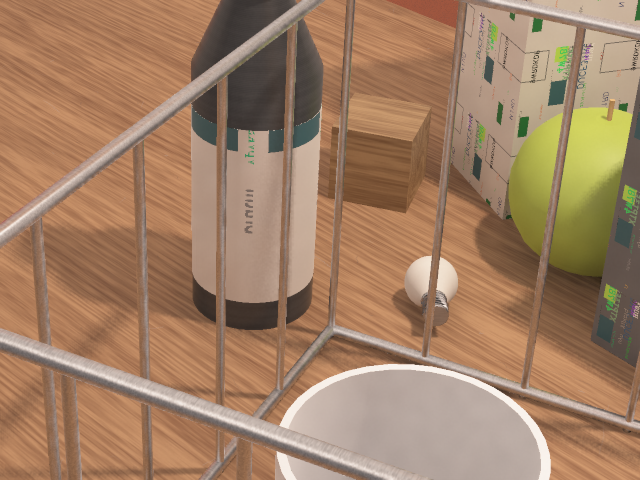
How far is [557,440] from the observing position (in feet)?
1.812

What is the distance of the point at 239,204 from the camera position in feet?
1.879

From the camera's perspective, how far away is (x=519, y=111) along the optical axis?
0.664 meters

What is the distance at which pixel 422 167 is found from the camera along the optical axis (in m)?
0.721

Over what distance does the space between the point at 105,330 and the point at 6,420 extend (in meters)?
0.071

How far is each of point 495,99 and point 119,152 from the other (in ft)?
1.099

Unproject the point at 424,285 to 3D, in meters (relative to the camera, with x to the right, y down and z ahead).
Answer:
(0.047, 0.021, 0.611)

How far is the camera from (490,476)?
469 millimetres

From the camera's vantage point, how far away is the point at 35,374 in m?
0.574

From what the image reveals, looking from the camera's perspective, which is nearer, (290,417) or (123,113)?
(290,417)

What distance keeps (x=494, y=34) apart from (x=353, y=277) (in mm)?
142

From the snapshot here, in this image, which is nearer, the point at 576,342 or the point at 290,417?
the point at 290,417

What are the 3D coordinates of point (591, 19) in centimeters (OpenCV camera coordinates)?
(9.6, -7.8, 48.0)

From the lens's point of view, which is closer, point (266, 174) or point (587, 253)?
point (266, 174)

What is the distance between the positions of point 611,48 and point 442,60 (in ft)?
0.687

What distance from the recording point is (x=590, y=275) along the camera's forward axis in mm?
642

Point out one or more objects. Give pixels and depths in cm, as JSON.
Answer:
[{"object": "bulb", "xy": [420, 285], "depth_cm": 61.2}]

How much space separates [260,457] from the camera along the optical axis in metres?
0.536
